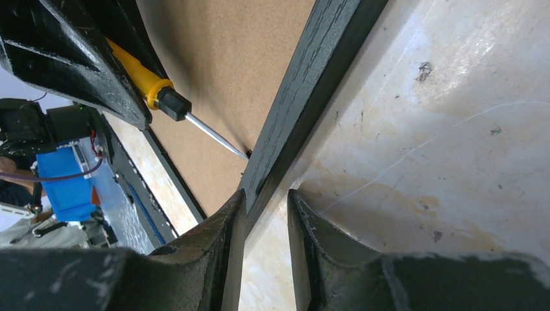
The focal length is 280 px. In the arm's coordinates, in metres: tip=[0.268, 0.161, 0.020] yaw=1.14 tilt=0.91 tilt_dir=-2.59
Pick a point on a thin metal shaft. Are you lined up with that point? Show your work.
Thin metal shaft: pixel (189, 116)
Spot straight below the gripper: (267, 196)
Offset right in the picture ≈ -0.051 m
Offset up in the picture ≈ 0.035 m
Picture right, in the arm's axes = (cos(yaw), sin(yaw)) = (cos(1.14), sin(1.14)) = (0.418, 0.909)
Picture up, in the arm's axes = (-sin(yaw), cos(yaw)) = (-0.909, 0.418)
Move = offset right · picture right + offset up · picture up = -0.051 · (0.418, 0.909) + 0.035 · (-0.909, 0.418) = (-0.053, -0.032) m
Target = tip + move = (0.268, 0.161) + (-0.053, -0.032) = (0.215, 0.129) m
Distance to move = √((-0.053)² + (-0.032)²) = 0.062 m
Lined up (within 0.02 m)? 0.062 ≥ 0.02, so no
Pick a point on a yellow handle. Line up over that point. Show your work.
Yellow handle: pixel (148, 81)
Spot straight below the gripper: (267, 196)
Offset right in the picture ≈ -0.068 m
Offset up in the picture ≈ 0.054 m
Picture right, in the arm's axes = (cos(yaw), sin(yaw)) = (cos(1.14), sin(1.14)) = (0.418, 0.909)
Picture up, in the arm's axes = (-sin(yaw), cos(yaw)) = (-0.909, 0.418)
Move = offset right · picture right + offset up · picture up = -0.068 · (0.418, 0.909) + 0.054 · (-0.909, 0.418) = (-0.078, -0.039) m
Target = tip + move = (0.268, 0.161) + (-0.078, -0.039) = (0.190, 0.122) m
Distance to move = √((-0.078)² + (-0.039)²) = 0.087 m
Lined up before the move (within 0.02 m)? 0.087 ≥ 0.02, so no
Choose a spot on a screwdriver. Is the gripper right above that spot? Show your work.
Screwdriver: pixel (165, 100)
Spot straight below the gripper: (267, 196)
Offset right in the picture ≈ -0.057 m
Offset up in the picture ≈ 0.044 m
Picture right, in the arm's axes = (cos(yaw), sin(yaw)) = (cos(1.14), sin(1.14)) = (0.418, 0.909)
Picture up, in the arm's axes = (-sin(yaw), cos(yaw)) = (-0.909, 0.418)
Move = offset right · picture right + offset up · picture up = -0.057 · (0.418, 0.909) + 0.044 · (-0.909, 0.418) = (-0.064, -0.033) m
Target = tip + move = (0.268, 0.161) + (-0.064, -0.033) = (0.204, 0.128) m
Distance to move = √((-0.064)² + (-0.033)²) = 0.072 m
Lined up (within 0.02 m)? 0.072 ≥ 0.02, so no
